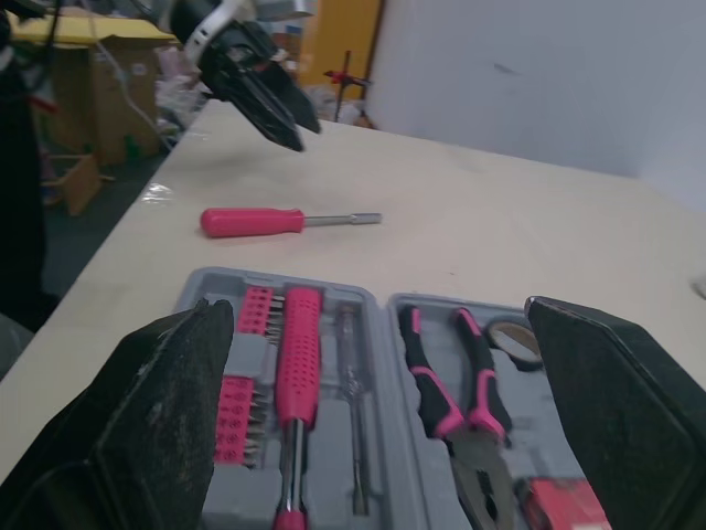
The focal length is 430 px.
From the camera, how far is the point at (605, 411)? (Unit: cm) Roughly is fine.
about 7 centimeters
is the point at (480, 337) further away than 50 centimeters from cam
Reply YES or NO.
NO
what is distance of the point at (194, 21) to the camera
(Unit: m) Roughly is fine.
about 0.34 meters
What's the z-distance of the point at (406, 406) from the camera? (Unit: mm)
about 220 millimeters
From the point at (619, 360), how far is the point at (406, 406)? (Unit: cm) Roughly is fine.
about 16 centimeters
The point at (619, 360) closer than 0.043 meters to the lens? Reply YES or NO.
NO
